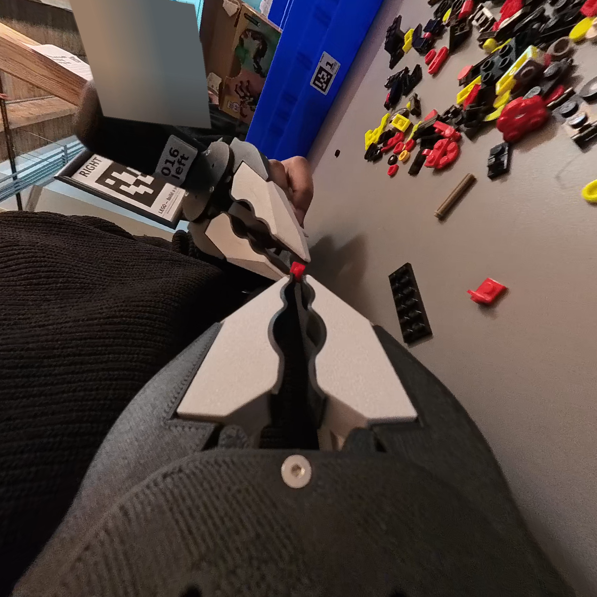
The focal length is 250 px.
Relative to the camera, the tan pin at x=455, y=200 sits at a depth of 13.9 centimeters.
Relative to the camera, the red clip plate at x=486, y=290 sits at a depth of 10.9 centimeters.
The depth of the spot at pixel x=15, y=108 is 299.8 centimeters.
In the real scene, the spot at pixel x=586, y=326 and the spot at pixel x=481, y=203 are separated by 7.3 centimeters, point to point.
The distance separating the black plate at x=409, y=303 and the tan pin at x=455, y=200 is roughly 6.2 centimeters.
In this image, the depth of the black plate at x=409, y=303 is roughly 14.3 centimeters.
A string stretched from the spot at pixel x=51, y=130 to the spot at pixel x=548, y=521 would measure 561.6 centimeters.
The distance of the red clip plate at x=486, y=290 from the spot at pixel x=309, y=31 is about 41.5 centimeters.
